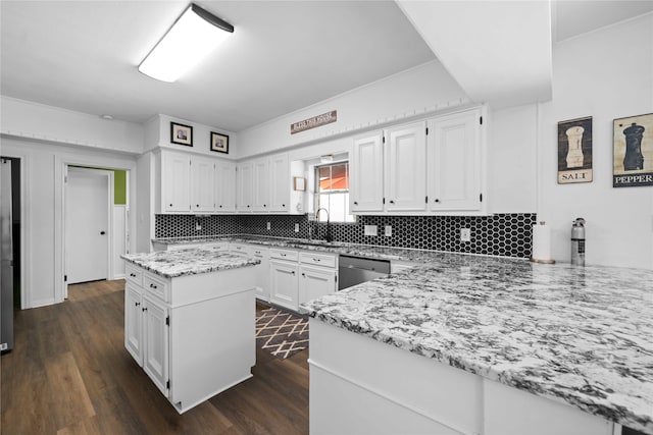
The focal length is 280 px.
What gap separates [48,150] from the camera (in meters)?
4.08

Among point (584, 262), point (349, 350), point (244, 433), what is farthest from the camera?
point (584, 262)

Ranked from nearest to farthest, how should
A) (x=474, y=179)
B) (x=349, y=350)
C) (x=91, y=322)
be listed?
(x=349, y=350) → (x=474, y=179) → (x=91, y=322)

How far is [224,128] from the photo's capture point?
16.2ft

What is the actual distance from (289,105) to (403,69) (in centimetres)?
163

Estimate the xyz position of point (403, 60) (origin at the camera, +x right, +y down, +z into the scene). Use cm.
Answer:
(74, -152, 272)

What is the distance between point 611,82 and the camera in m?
2.14

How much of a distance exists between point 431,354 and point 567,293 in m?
0.99

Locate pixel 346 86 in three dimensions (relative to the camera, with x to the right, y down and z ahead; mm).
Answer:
(231, -1528, 3270)

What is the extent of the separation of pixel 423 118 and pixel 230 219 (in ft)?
13.3

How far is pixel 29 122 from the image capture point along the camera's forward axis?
12.1ft

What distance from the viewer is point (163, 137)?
421cm

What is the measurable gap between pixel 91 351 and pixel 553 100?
15.5ft

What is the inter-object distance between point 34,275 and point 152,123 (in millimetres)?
2721

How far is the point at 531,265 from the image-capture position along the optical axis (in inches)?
83.0

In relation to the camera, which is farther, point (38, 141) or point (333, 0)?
point (38, 141)

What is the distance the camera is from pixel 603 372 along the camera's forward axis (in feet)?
2.07

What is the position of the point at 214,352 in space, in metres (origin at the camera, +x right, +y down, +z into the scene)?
(-0.81, 0.98, 2.04)

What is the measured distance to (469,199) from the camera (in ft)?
8.45

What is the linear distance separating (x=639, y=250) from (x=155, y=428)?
3489mm

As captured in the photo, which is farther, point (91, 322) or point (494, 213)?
point (91, 322)

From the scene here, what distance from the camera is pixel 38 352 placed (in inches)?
104

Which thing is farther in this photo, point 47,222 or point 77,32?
point 47,222
